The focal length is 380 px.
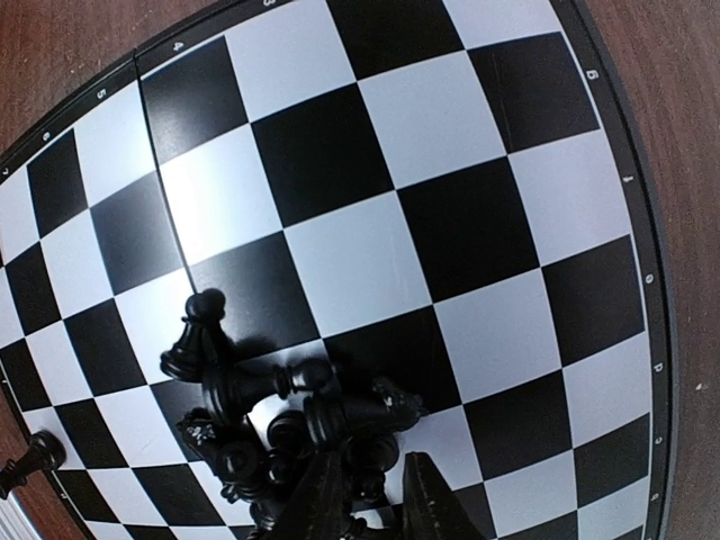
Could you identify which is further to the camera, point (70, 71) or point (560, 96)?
point (70, 71)

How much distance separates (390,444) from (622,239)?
8.9cm

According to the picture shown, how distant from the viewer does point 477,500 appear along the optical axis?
10.8 cm

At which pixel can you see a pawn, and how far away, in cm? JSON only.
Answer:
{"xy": [191, 336], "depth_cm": 9.8}

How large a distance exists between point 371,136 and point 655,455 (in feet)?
0.489

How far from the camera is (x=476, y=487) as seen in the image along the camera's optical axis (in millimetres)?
107

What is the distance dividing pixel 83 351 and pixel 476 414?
13.7 centimetres

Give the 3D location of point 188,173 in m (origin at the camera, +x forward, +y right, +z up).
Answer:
(0.101, -0.051, 0.027)

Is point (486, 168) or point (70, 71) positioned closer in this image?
point (486, 168)

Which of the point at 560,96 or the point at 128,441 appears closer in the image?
the point at 560,96

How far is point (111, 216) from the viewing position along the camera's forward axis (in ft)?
0.342

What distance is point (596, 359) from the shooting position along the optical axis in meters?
0.099

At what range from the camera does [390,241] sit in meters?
0.099

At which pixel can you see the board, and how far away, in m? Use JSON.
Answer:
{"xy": [449, 225], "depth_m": 0.097}

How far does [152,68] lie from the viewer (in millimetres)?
98

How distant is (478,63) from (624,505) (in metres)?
0.166

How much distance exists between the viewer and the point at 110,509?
0.402 feet

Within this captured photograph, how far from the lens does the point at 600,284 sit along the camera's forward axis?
9.6cm

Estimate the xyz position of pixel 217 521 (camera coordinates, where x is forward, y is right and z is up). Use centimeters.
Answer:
(11.7, -5.7, -9.8)
